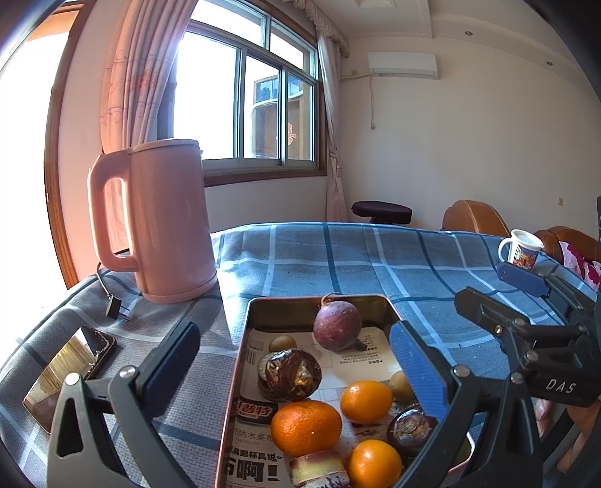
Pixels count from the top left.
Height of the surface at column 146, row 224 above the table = 11 cm.
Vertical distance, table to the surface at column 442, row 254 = 2 cm.
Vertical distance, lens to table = 18 cm.
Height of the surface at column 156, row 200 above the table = 14 cm.
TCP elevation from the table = 9 cm.
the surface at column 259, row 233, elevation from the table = 4 cm.
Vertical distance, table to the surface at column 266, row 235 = 4 cm.
